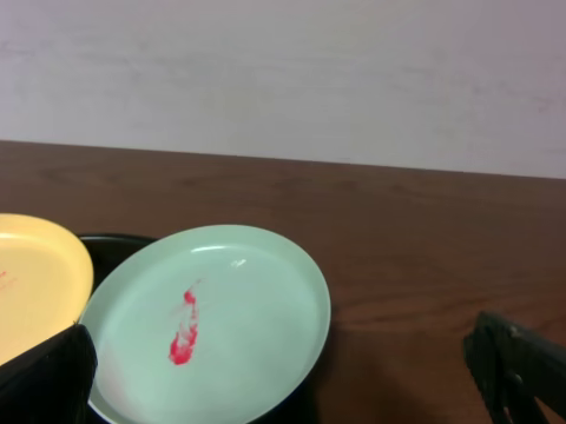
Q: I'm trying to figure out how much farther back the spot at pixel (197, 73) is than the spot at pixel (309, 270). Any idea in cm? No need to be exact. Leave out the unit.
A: 26
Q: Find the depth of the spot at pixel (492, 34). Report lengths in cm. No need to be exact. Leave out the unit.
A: 53
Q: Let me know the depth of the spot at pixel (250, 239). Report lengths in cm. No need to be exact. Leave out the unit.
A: 34
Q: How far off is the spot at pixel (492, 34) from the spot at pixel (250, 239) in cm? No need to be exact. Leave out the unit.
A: 46
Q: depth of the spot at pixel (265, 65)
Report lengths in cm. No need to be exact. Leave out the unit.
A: 56
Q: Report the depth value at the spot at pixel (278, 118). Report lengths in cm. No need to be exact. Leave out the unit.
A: 60
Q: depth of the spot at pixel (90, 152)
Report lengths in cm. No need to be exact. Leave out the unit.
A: 57
